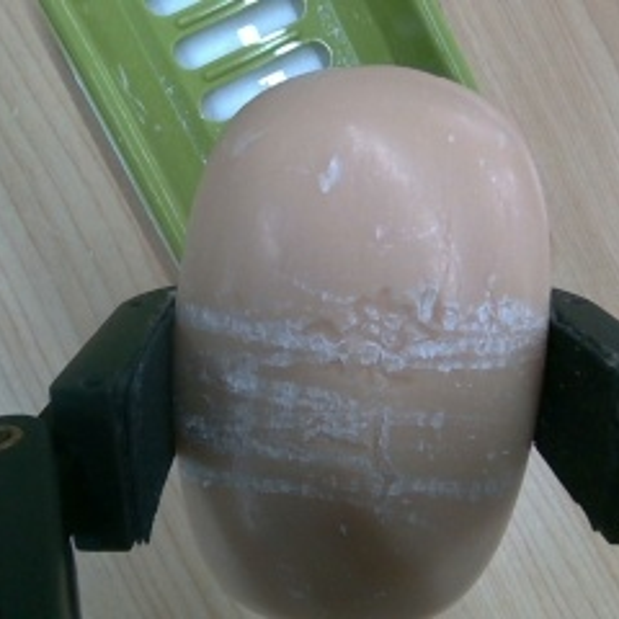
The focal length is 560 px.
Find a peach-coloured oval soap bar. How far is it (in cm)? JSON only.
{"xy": [362, 303], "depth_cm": 7.4}
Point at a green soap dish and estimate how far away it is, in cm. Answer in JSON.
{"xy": [174, 58], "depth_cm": 16.8}
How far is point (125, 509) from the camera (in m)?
0.070
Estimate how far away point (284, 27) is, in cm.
17.4
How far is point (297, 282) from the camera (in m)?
0.075
